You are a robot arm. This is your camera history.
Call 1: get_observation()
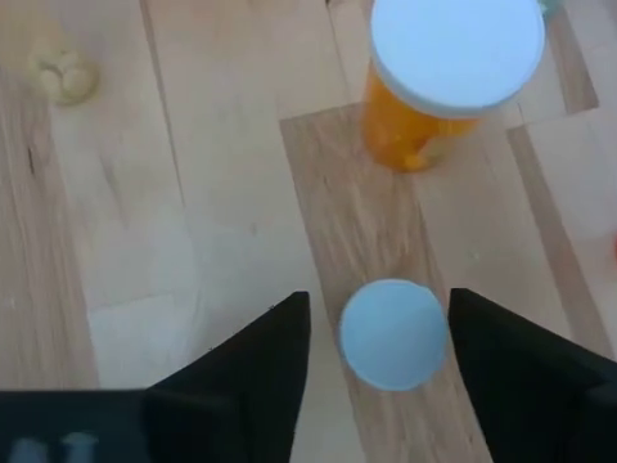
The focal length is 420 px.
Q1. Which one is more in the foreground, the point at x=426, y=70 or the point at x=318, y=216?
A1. the point at x=426, y=70

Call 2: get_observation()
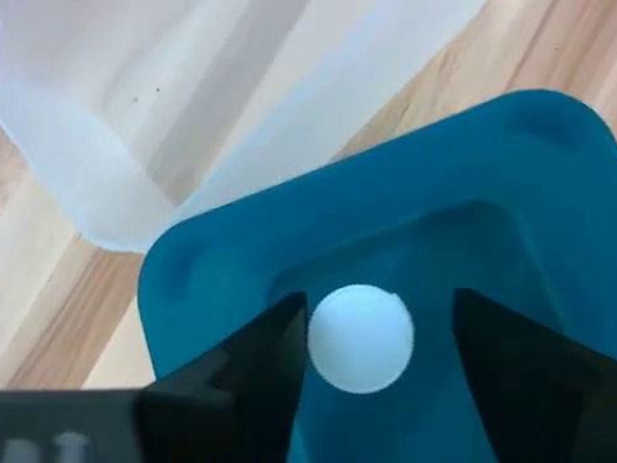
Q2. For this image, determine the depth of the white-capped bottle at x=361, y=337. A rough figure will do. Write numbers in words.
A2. ninety-five millimetres

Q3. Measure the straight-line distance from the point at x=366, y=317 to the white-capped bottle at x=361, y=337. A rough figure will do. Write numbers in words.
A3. five millimetres

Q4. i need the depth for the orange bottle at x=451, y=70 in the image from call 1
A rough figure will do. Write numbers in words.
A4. one hundred two millimetres

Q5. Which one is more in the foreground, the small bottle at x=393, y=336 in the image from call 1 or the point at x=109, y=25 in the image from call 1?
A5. the small bottle at x=393, y=336 in the image from call 1

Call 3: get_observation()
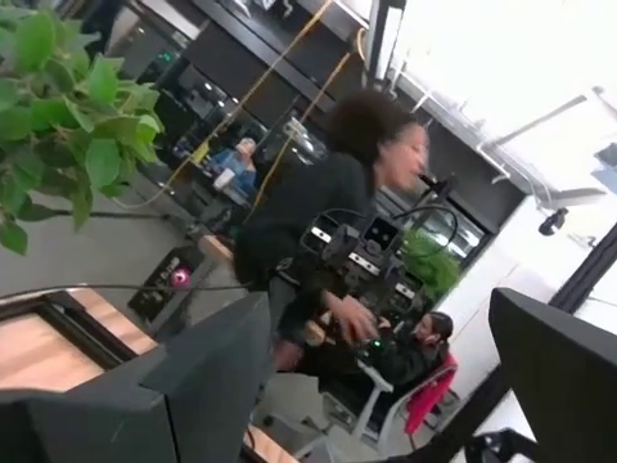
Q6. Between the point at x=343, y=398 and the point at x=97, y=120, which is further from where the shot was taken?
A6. the point at x=343, y=398

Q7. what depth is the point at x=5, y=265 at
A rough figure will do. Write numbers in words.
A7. two thousand two hundred eighty-five millimetres

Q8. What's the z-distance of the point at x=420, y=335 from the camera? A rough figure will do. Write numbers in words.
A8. two thousand three hundred sixty millimetres

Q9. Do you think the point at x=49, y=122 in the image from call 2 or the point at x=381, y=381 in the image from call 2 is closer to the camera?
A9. the point at x=381, y=381 in the image from call 2

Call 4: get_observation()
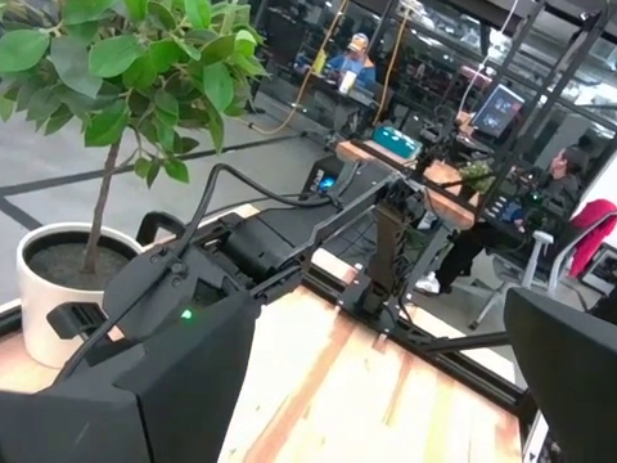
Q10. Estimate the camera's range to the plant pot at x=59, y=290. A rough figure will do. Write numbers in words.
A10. four hundred forty-two millimetres

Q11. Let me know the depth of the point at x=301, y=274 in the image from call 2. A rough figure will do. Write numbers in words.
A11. one hundred seventy-three millimetres

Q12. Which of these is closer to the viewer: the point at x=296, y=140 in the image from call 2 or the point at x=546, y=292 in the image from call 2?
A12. the point at x=546, y=292 in the image from call 2

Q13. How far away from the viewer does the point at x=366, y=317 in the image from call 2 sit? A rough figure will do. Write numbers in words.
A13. ninety-five millimetres

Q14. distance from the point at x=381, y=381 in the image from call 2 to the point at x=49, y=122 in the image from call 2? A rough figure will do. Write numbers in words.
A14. two hundred twelve millimetres

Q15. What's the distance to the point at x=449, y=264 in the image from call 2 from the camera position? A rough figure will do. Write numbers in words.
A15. one hundred fifty-nine millimetres

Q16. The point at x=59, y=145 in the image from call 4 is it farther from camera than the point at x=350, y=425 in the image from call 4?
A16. yes

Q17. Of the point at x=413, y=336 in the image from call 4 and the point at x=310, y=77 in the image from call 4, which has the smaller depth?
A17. the point at x=413, y=336 in the image from call 4

